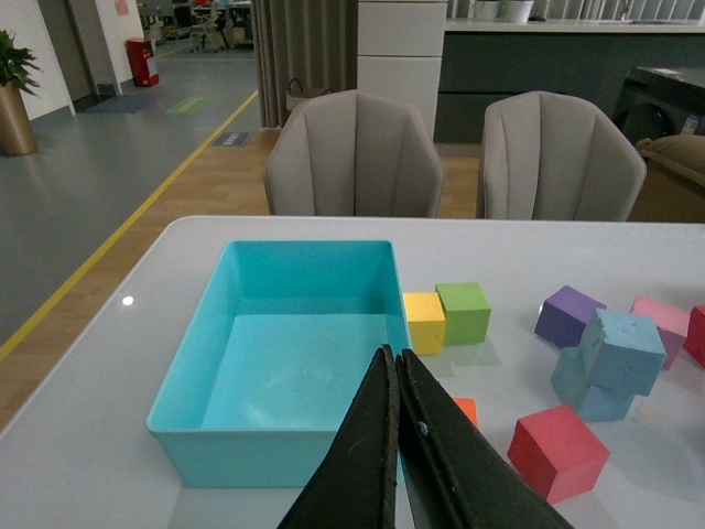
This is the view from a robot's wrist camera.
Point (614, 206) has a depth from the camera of 106 cm.
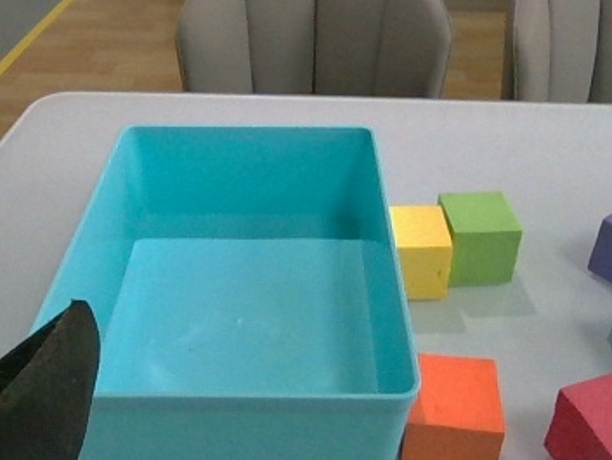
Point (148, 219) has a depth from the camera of 69 cm.
